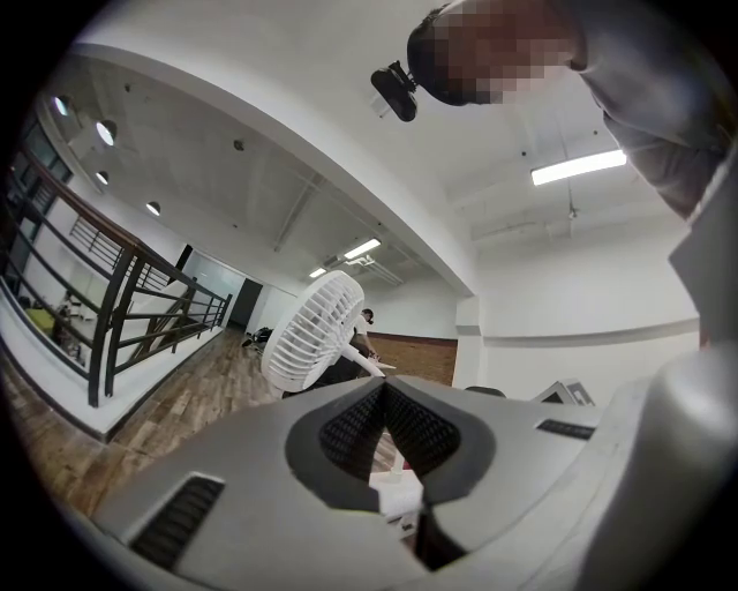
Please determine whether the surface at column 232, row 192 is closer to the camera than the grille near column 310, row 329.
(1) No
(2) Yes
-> 1
